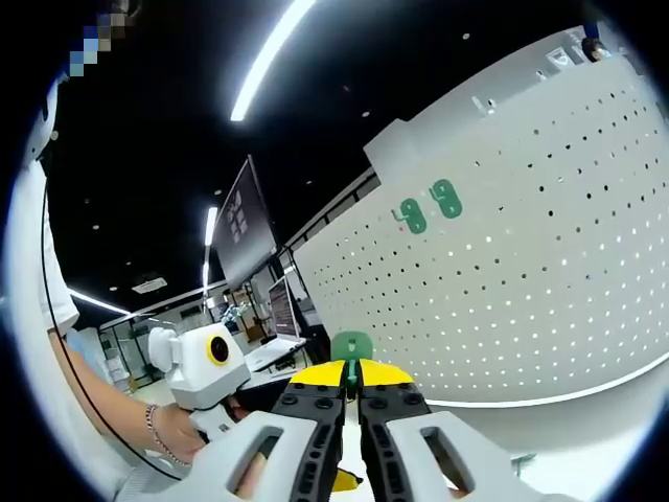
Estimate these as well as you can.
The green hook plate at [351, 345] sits 12.8 centimeters from the camera.
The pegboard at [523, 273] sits 18.0 centimeters from the camera.
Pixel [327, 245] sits 40.2 centimeters from the camera.
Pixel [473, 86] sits 175.6 centimeters from the camera.
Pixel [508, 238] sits 18.5 centimeters from the camera.
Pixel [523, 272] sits 18.0 centimeters from the camera.
